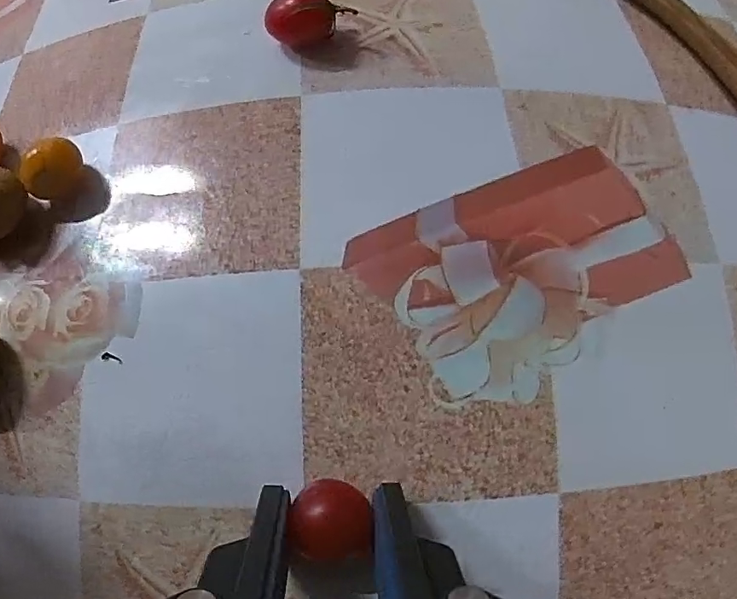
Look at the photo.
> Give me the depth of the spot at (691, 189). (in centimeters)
About 15.0 centimeters.
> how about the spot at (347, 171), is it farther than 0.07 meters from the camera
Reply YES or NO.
YES.
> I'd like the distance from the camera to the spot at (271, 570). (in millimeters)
About 82 millimeters.
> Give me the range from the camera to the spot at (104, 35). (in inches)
About 7.2 inches.
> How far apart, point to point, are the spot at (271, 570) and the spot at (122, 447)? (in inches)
About 2.7 inches.
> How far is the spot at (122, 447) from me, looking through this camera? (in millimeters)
About 128 millimeters.
